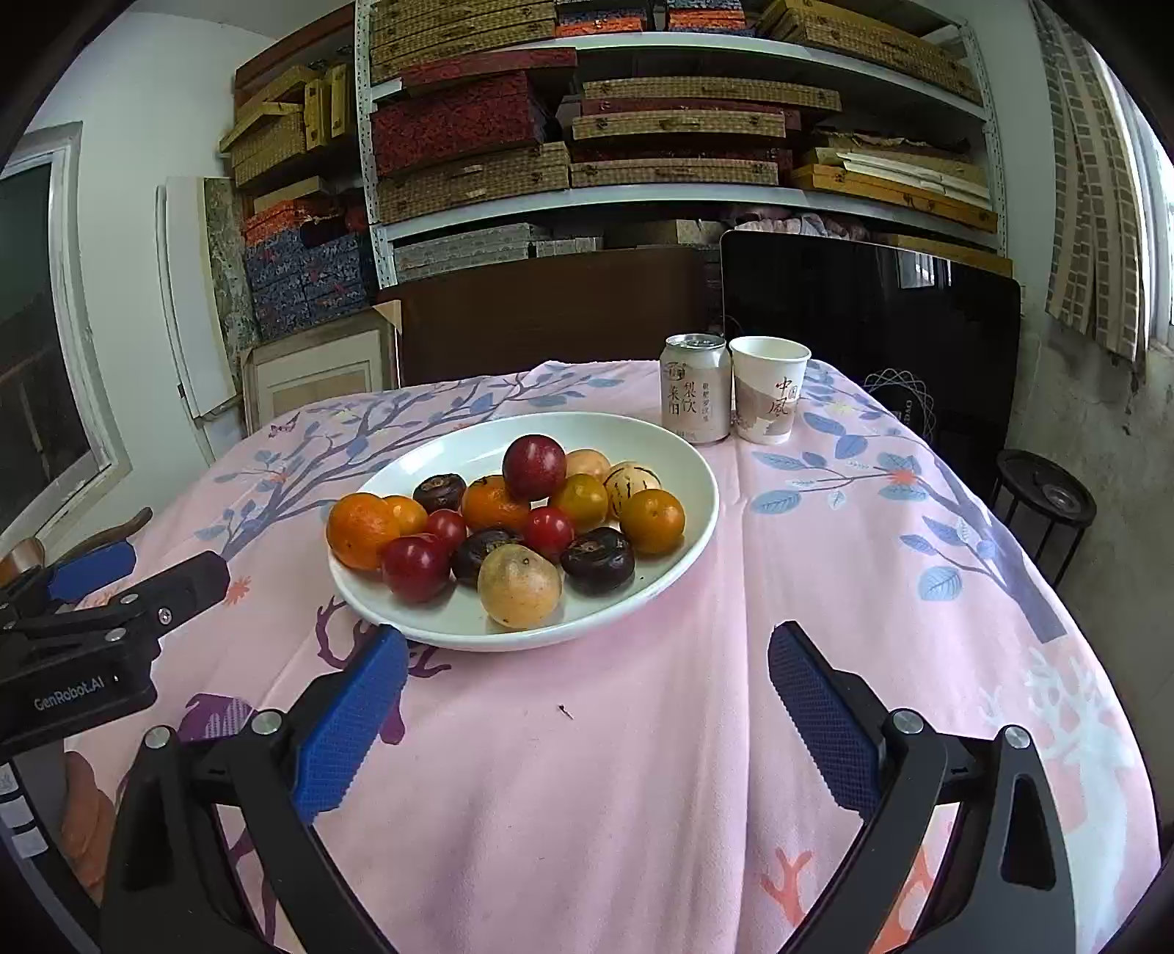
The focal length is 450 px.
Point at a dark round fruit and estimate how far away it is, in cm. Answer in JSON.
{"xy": [596, 561], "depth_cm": 23.4}
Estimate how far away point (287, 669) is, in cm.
21.1
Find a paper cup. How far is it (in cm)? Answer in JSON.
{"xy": [768, 365], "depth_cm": 33.4}
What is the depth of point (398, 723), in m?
0.186
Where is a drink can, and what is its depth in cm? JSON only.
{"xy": [695, 362], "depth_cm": 35.7}
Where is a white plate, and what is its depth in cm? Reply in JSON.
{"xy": [454, 621], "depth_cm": 23.2}
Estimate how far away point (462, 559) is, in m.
0.247
